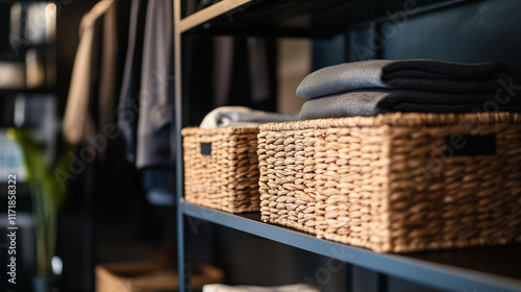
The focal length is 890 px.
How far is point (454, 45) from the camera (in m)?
1.907
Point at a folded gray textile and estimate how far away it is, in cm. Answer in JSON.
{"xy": [405, 76], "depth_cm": 145.2}
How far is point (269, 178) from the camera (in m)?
1.694
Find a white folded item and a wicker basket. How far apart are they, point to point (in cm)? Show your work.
White folded item: pixel (242, 117), depth ≈ 197.3 cm
Wicker basket: pixel (222, 168), depth ≈ 187.9 cm
Difference across the image ≈ 11.8 cm
Depth difference = 197.3 − 187.9 = 9.4 cm
Total distance = √(difference across the image² + depth difference²) = √(11.8² + 9.4²) = 15.1 cm
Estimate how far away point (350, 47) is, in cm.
230.2
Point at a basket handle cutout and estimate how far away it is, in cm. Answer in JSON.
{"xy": [470, 145], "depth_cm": 139.5}
